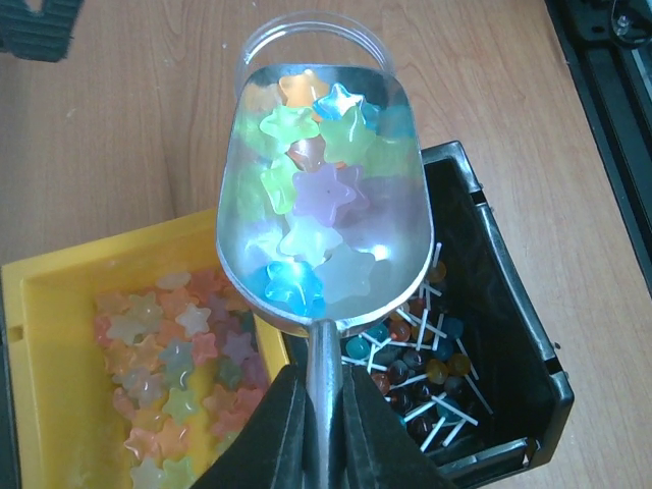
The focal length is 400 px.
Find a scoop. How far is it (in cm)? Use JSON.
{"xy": [327, 229], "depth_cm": 12.0}
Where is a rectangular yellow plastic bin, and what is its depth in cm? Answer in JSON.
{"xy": [71, 428], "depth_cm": 19.3}
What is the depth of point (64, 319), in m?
0.209
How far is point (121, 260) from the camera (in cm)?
20.2
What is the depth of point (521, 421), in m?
0.220
